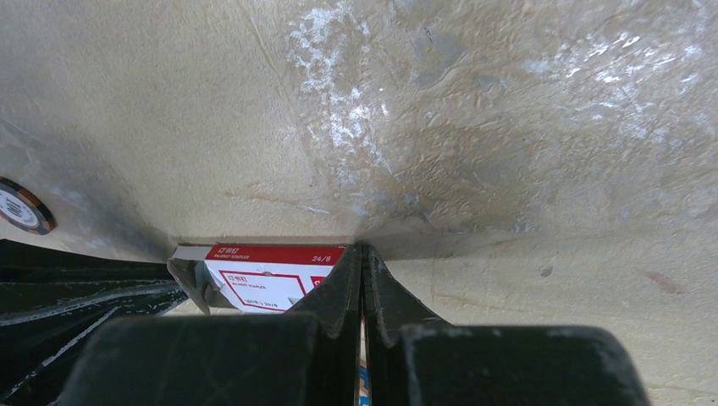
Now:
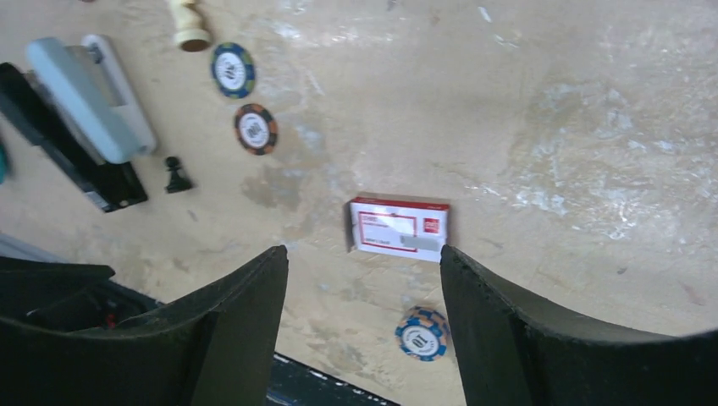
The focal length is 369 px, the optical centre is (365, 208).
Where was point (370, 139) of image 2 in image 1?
[135, 183]
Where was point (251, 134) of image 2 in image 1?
[15, 212]
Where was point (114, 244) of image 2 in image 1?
hidden
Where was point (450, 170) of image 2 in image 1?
[249, 196]
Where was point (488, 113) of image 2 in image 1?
[240, 101]
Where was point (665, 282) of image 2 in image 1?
[616, 275]
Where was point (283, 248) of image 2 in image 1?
moved
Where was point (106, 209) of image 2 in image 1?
out of view
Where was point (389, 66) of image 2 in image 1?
[72, 72]
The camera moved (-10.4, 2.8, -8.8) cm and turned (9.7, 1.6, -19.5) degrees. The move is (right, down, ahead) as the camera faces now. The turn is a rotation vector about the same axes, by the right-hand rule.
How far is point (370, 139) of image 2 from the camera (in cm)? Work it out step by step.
In image 1: (135, 183)
Lens distortion: small
Without the rotation = (135, 183) rotated by (-9.7, -1.6, 19.5) degrees = (135, 167)
Disparity in x = 135 - 370 = -235 px
Pixels from centre = 135 - 365 = -230 px
Depth = (focal length * move right - pixels from centre * move ahead) / disparity = (369 * (-10.4) - (-230) * (-8.8)) / (-235) = (-3837.6 - 2024) / (-235) = -5861.6 / (-235) = 24.9 cm
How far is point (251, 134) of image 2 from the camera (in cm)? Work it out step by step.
In image 1: (15, 212)
Lens distortion: small
Without the rotation = (15, 212) rotated by (-9.7, -1.6, 19.5) degrees = (8, 153)
Disparity in x = 8 - 251 = -243 px
Pixels from centre = 8 - 365 = -357 px
Depth = (focal length * move right - pixels from centre * move ahead) / disparity = (369 * (-10.4) - (-357) * (-8.8)) / (-243) = (-3837.6 - 3141.6) / (-243) = -6979.2 / (-243) = 28.7 cm
